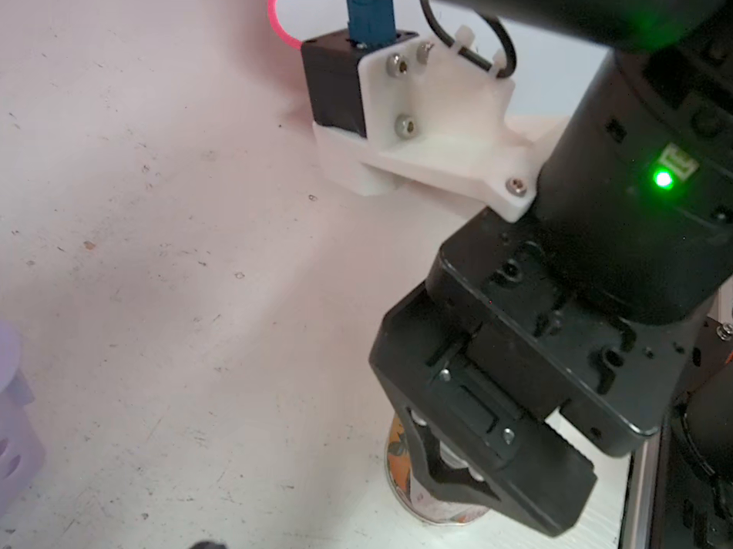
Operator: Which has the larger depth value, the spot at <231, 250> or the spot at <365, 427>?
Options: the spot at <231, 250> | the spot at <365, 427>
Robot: the spot at <231, 250>
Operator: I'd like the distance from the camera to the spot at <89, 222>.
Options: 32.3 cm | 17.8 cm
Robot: 32.3 cm
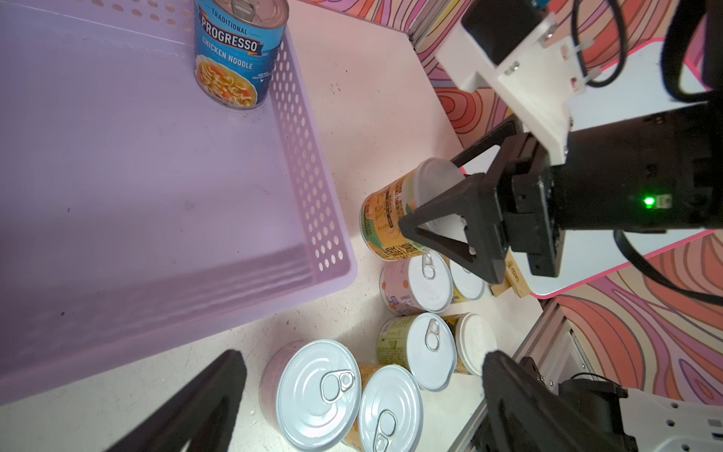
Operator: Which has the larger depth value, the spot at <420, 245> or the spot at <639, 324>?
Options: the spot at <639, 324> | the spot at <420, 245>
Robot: the spot at <639, 324>
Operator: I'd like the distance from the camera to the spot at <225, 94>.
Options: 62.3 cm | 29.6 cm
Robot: 29.6 cm
